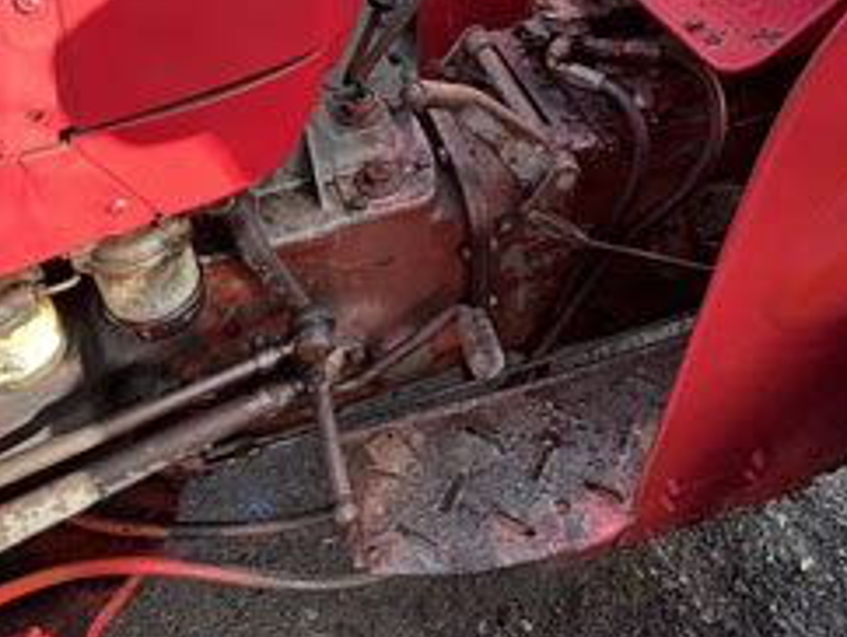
**Please tell me the depth of the metal linkage rod at (50, 453) as seen from the camera. Use cm. Roughly is fine. Tell me briefly.**
About 110 centimeters from the camera.

**Checking: how far is the footplate from my camera right now? Use cm. Roughly is fine. Tell me briefly.**
It's 123 centimeters away.

